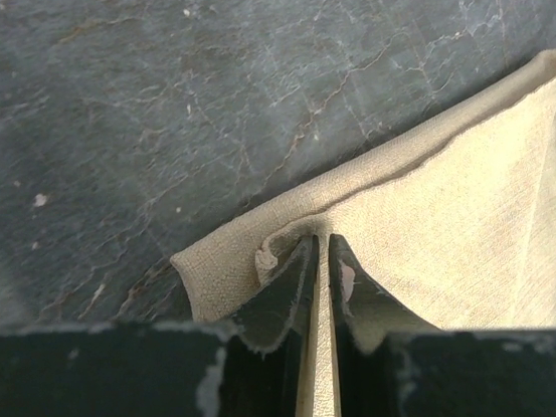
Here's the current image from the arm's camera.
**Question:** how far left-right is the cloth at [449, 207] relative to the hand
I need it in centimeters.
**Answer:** I'd say 5.8 cm to the right.

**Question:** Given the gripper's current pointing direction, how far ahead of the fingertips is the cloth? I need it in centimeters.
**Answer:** Approx. 3.9 cm.

